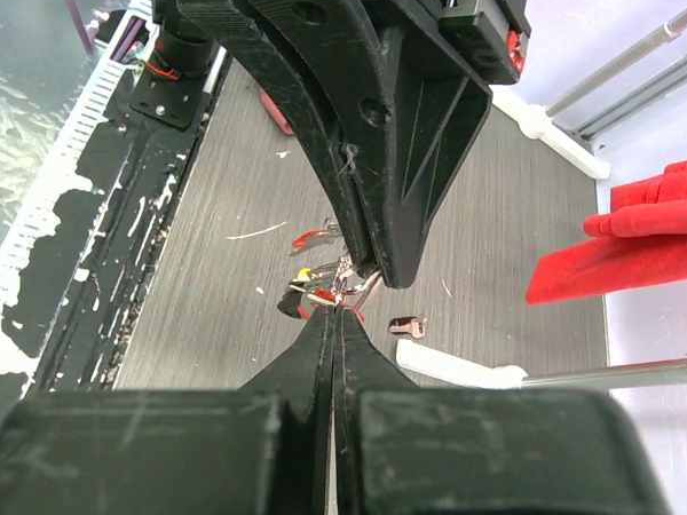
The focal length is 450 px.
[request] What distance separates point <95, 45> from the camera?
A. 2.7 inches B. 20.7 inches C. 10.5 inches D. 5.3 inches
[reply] B
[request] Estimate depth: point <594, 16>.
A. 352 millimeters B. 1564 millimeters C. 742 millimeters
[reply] C
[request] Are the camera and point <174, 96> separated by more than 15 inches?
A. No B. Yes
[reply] B
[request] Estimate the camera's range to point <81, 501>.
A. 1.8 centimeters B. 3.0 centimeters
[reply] B
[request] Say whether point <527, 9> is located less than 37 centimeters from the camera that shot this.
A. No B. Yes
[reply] A
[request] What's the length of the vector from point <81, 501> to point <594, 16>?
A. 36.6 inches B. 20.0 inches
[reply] A
